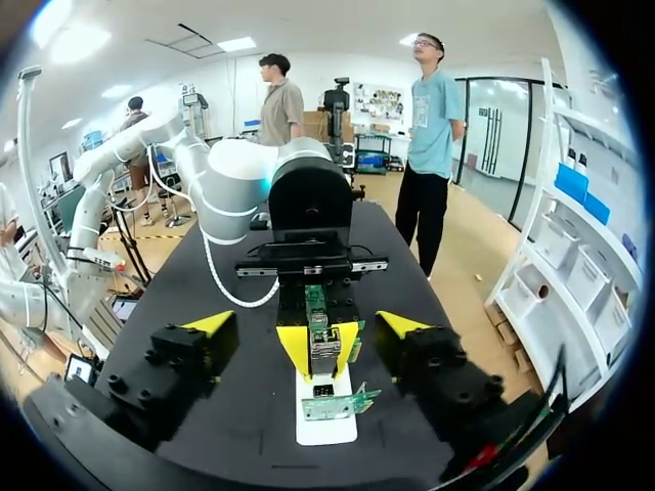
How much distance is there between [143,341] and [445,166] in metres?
1.35

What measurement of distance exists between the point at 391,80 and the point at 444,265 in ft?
11.89

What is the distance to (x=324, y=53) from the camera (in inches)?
109.16

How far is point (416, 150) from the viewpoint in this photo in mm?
1010

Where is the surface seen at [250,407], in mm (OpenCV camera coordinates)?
(-91, 240, 228)

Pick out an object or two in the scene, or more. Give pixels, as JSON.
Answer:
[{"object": "module", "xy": [324, 351]}]

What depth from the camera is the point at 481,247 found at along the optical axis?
178.3 cm

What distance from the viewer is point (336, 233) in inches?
8.01

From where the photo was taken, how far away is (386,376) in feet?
0.89

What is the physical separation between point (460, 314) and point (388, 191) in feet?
7.20

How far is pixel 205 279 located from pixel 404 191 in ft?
3.88

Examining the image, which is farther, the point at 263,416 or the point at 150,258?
the point at 150,258

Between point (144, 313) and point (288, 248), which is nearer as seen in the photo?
point (288, 248)

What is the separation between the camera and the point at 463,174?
3.46 meters

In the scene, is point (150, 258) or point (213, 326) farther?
point (150, 258)

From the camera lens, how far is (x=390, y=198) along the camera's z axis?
109.11 inches

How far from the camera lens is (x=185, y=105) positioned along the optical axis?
290.1 centimetres

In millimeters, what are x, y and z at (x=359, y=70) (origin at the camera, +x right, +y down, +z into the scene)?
(827, -3094, 2997)
